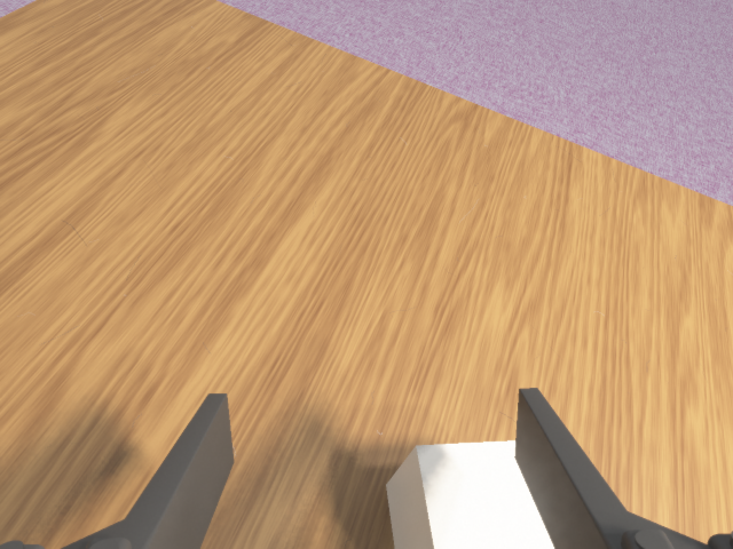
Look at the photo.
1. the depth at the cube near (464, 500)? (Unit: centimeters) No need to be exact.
approx. 16 cm
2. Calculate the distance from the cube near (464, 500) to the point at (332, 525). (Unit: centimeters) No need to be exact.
approx. 5 cm
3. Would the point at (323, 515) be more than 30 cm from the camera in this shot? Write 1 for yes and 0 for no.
0
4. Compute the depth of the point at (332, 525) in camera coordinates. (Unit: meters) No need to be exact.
approx. 0.18 m
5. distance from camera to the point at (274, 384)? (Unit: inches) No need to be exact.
approx. 8 in
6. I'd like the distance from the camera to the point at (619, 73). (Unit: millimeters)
approx. 1925 mm
